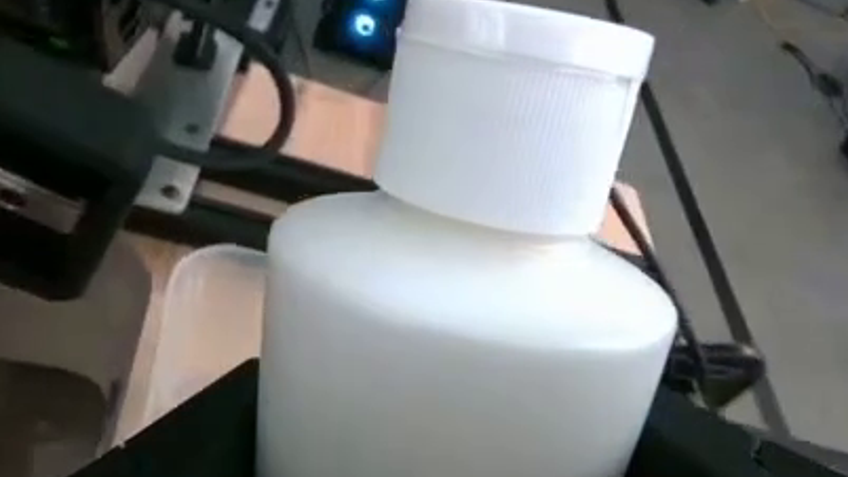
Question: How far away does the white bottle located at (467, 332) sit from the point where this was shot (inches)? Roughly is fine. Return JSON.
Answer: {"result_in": 3}

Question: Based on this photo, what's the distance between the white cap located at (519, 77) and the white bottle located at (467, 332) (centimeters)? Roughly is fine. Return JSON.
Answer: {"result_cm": 3}

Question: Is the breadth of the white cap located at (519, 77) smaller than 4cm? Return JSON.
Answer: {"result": true}

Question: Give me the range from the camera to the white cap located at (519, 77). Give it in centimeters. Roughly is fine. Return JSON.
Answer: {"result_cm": 7}

